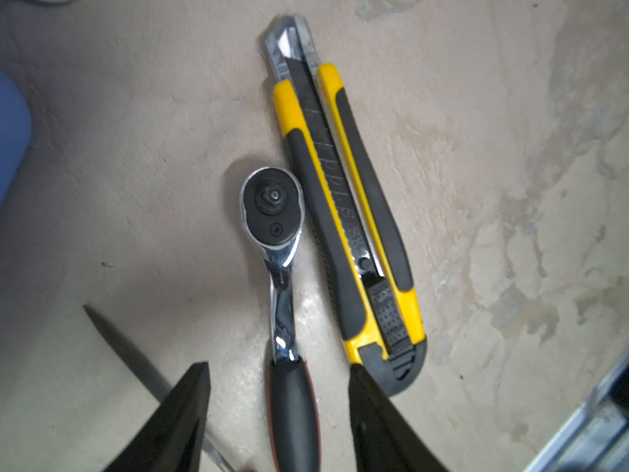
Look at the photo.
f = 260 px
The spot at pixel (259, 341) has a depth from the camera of 5.1 inches.
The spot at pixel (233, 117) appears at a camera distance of 4.3 inches.
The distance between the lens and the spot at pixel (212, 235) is 4.5 inches.
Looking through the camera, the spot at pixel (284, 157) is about 4.7 inches away.
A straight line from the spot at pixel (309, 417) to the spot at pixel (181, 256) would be 3.6 inches long.
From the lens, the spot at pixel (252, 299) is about 4.9 inches away.
